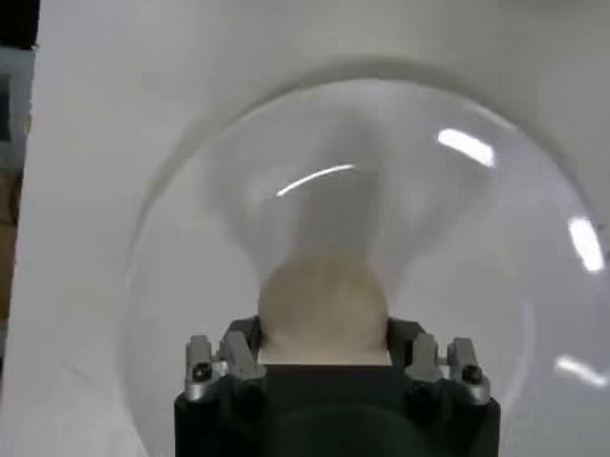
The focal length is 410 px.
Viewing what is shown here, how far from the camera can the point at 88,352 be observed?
0.293m

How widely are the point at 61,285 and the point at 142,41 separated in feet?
0.591

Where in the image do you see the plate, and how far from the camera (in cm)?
[498,200], 30.5 cm

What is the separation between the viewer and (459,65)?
299 millimetres

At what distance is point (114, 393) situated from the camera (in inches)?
11.76

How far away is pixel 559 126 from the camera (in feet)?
1.023

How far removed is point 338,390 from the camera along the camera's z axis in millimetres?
152

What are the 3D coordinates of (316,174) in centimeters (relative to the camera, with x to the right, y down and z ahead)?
(0.8, -3.9, 29.3)

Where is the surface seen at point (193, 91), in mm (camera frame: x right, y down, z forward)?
(-78, -96, 284)

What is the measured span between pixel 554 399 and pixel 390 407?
26.1cm

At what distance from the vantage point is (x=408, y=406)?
148mm

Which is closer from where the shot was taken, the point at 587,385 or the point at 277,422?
the point at 277,422

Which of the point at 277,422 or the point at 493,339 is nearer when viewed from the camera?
the point at 277,422

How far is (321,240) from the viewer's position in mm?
298

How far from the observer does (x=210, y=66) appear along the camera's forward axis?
11.15 inches

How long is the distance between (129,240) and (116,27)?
0.477 feet

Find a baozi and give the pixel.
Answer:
(323, 301)

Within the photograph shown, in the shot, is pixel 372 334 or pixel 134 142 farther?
pixel 134 142

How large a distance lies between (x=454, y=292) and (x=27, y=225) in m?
0.316
